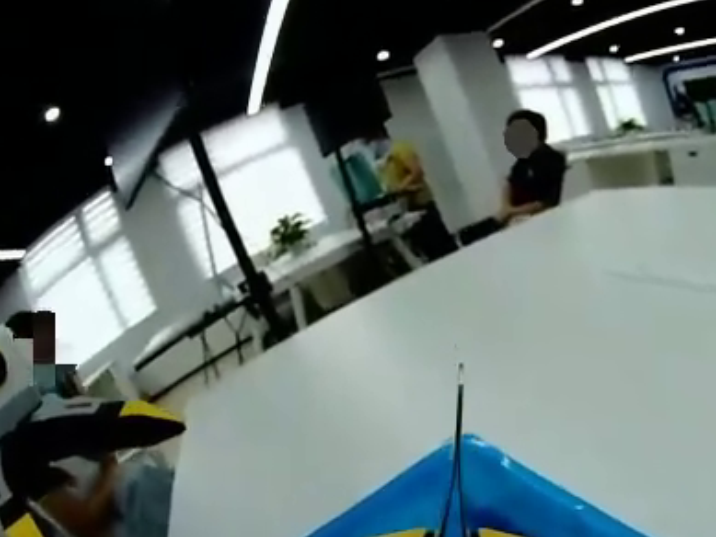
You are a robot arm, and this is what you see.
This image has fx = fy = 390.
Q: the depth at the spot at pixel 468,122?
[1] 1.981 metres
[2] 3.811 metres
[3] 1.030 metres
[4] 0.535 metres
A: 2
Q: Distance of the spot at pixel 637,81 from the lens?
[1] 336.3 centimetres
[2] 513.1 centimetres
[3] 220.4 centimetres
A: 2
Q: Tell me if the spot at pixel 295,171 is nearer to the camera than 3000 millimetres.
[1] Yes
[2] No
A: 2
